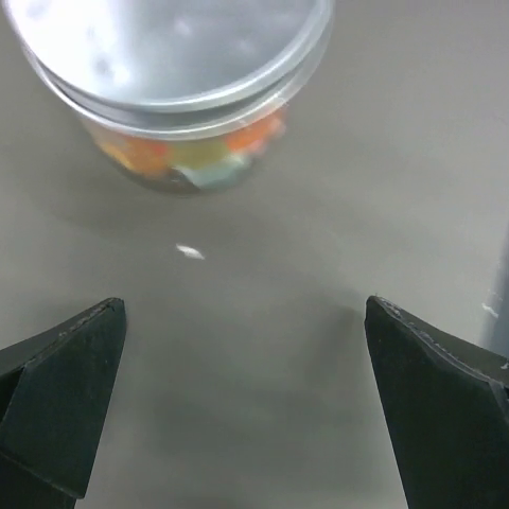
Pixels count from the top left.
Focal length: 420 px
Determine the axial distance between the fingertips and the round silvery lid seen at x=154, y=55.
0.014m
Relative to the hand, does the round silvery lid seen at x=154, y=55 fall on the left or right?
left
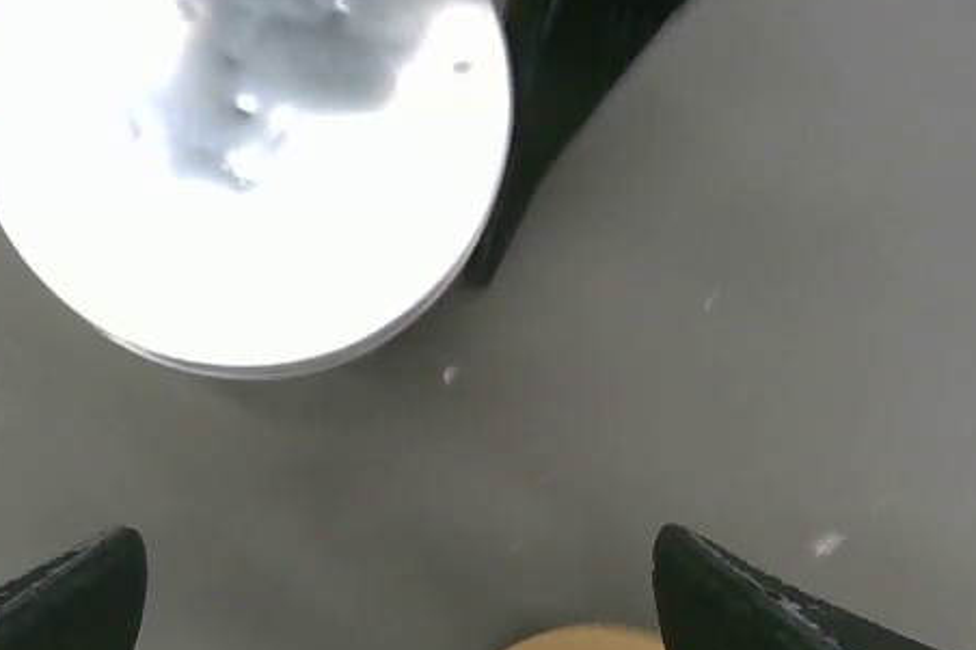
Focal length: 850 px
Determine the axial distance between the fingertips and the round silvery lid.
0.037m
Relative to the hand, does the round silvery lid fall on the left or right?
left
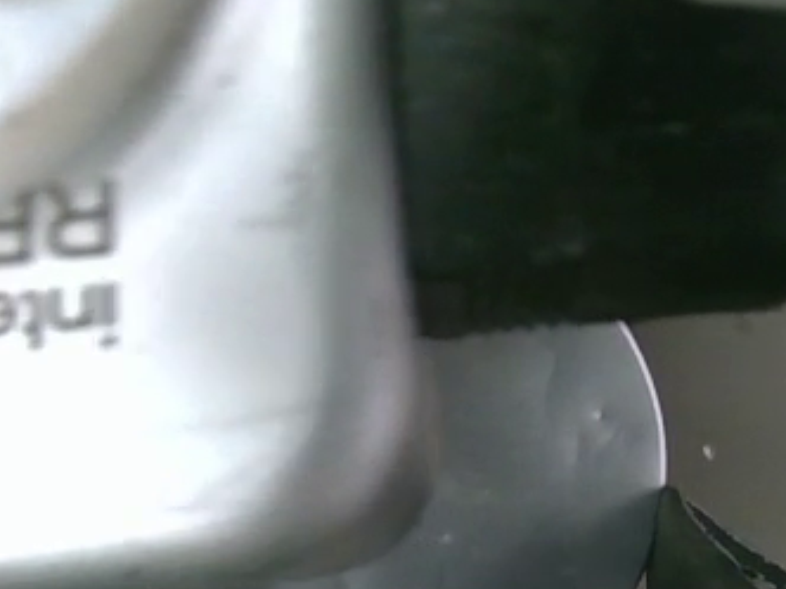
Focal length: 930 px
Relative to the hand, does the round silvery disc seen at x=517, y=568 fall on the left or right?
right
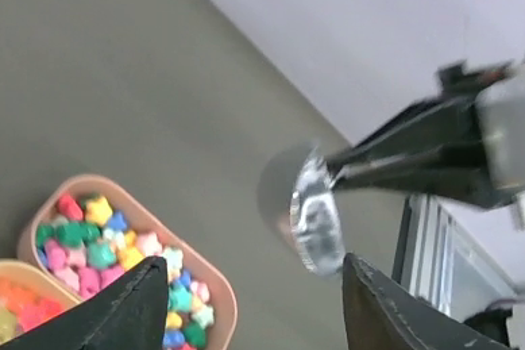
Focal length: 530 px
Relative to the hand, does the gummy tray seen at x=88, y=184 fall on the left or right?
left
